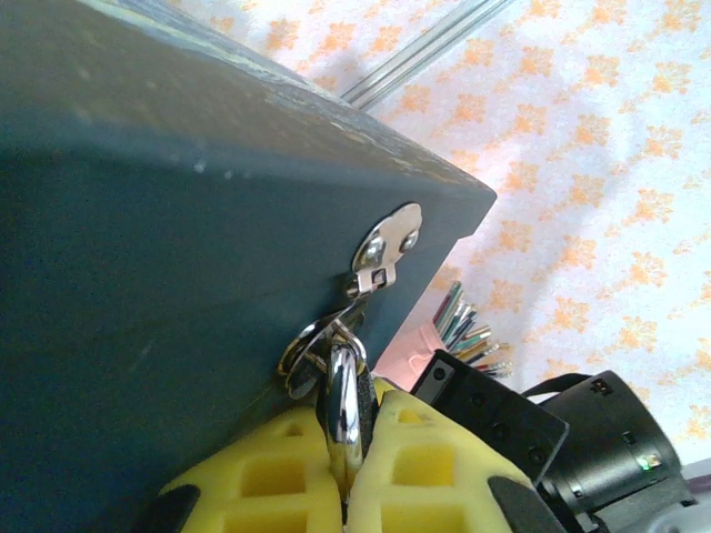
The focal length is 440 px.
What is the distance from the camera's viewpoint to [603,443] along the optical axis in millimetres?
210

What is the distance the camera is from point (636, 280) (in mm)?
626

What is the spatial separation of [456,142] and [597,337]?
36.9 cm

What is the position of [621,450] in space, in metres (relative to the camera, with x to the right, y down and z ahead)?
(0.130, 0.087, 0.207)

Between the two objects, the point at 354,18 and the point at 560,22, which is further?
the point at 560,22

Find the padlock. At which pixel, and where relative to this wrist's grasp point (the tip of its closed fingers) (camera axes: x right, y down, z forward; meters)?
(347, 401), offset (-0.002, -0.012, -0.020)

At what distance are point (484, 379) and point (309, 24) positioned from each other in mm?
547

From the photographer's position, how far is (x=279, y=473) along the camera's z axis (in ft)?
0.235

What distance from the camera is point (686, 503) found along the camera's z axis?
0.217 meters

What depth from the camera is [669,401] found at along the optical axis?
0.601 m

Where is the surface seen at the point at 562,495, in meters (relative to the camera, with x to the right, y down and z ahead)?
(0.104, 0.112, 0.212)

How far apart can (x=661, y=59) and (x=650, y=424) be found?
2.157ft

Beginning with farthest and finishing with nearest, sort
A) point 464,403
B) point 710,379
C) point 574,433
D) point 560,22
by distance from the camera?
point 560,22
point 710,379
point 574,433
point 464,403

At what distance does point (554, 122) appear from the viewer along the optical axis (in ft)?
2.213

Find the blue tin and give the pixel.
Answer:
[168,279]

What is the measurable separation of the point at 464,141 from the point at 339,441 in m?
0.709

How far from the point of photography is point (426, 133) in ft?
2.402

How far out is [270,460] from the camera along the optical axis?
0.233ft

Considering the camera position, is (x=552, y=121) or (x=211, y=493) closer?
(x=211, y=493)
